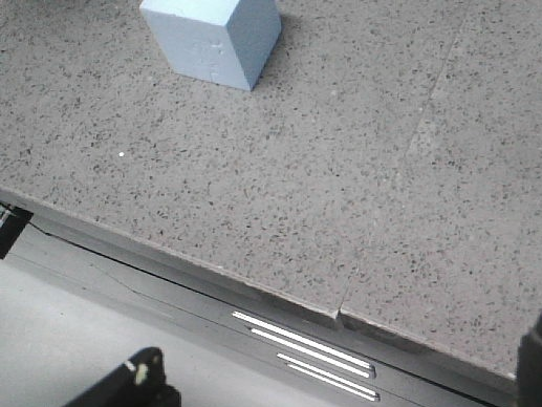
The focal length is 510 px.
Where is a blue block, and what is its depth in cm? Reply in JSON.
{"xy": [215, 41], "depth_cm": 31.7}
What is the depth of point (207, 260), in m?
0.310
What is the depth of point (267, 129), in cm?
34.2
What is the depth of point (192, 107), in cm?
35.5
